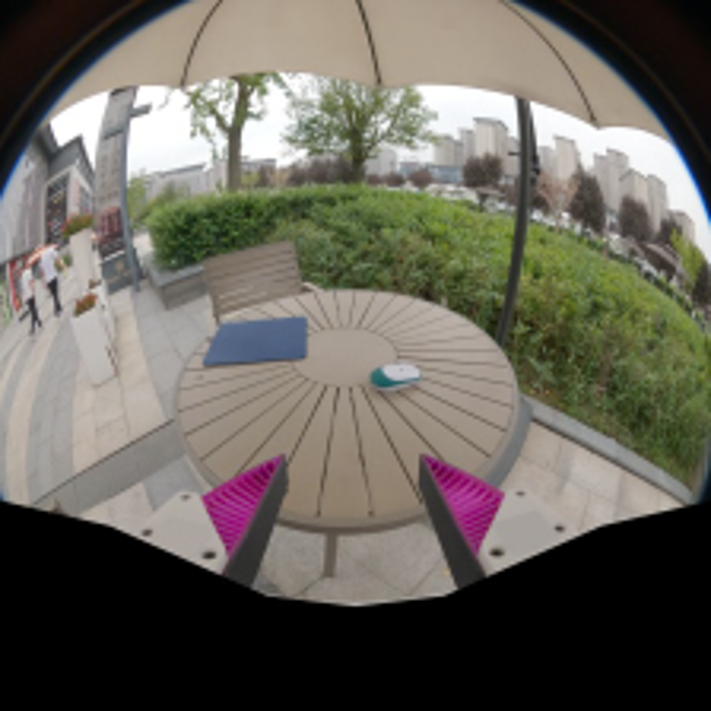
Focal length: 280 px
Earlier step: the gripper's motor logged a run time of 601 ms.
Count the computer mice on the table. There is one computer mouse on the table.
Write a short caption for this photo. Outdoor patio table beside a green hedge
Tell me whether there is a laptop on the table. No, there is no laptop on the table.
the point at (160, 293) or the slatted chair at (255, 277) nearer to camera The slatted chair at (255, 277).
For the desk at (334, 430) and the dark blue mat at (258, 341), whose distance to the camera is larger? The dark blue mat.
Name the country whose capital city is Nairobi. Nairobi is the capital of Kenya.
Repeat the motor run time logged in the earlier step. 601 ms
